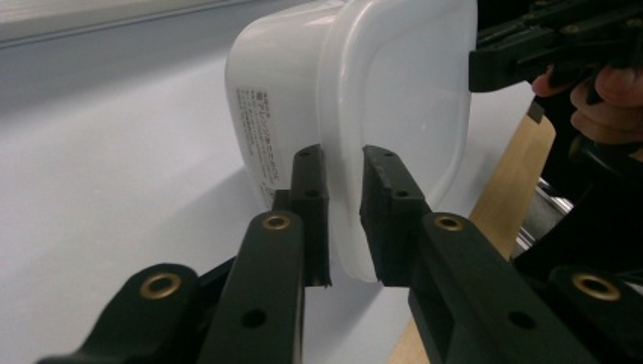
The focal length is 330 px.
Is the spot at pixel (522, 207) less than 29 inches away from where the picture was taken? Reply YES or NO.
YES
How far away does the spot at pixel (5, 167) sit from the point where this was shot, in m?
0.143 meters
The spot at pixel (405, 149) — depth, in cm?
16.5 centimeters
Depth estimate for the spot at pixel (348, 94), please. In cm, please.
10.5 centimeters
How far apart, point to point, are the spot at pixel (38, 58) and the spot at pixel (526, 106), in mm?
482 millimeters
